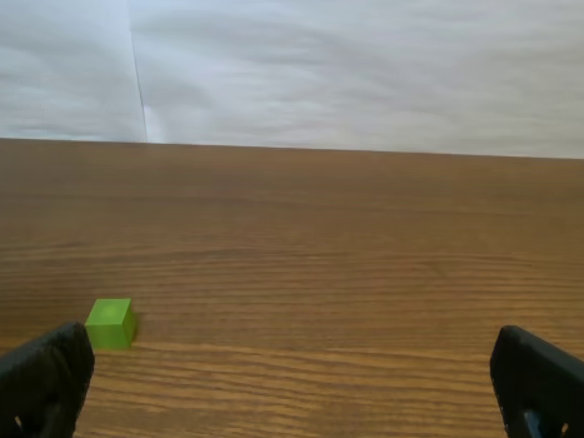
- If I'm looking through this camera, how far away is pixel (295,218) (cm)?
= 46.5
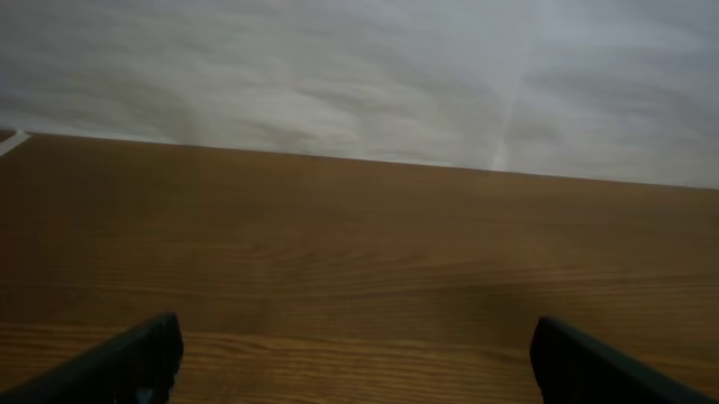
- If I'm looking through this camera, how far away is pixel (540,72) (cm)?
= 57.7
